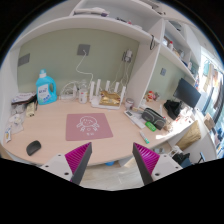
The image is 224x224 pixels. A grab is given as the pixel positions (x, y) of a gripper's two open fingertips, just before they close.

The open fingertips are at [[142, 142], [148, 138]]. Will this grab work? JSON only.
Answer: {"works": true}

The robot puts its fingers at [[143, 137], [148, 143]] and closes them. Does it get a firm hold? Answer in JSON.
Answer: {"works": false, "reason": "finger_hits_object"}

